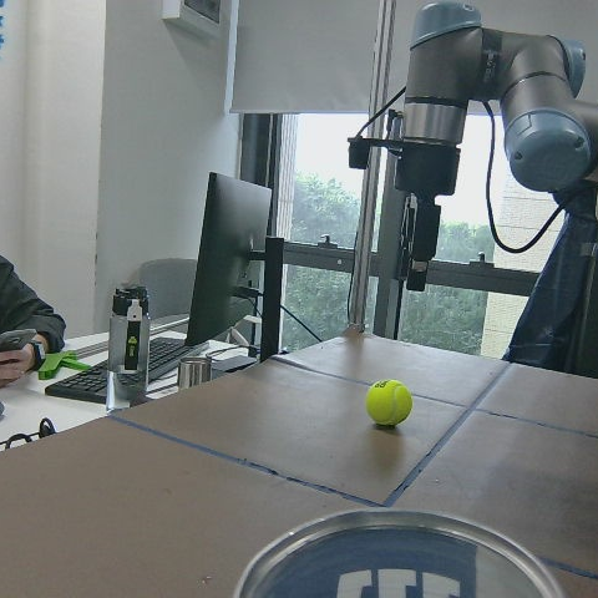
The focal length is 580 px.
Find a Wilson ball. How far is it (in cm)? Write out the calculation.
Pixel: (388, 401)
Endpoints: (365, 403), (411, 403)
Size in pixels = 411 − 365 = 46 px
Real size ≈ 6.5 cm
Depth = focal length × real size / size in pixels = 580 × 6.5 / 46 = 82.0 cm
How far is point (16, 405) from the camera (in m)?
1.043
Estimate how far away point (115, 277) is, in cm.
239.4
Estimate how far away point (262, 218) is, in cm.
137.9
